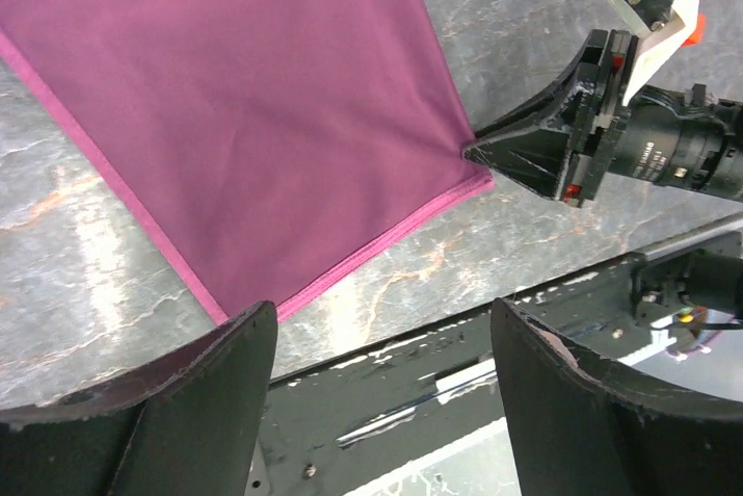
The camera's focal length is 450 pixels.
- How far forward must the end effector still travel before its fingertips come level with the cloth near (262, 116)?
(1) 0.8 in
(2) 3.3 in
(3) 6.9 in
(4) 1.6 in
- 3
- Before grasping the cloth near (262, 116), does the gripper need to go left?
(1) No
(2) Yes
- 2
